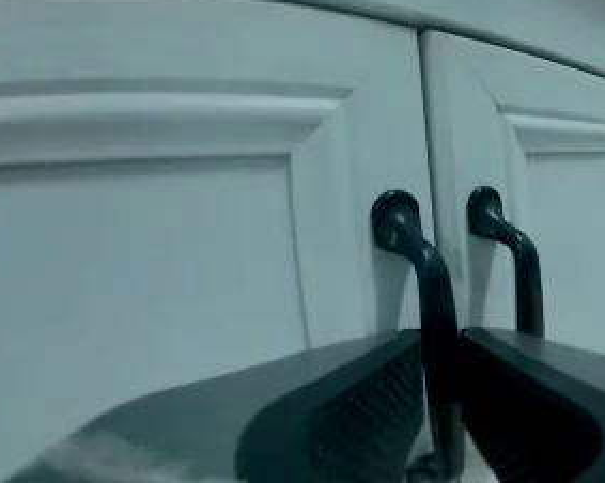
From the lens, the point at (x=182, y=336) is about 11.2 cm away.
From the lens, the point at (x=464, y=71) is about 9.4 cm away.
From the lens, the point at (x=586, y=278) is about 13.6 cm away.
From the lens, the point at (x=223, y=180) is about 10.8 cm away.
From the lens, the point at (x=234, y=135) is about 10.7 cm away.
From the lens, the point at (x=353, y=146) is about 9.4 cm away.
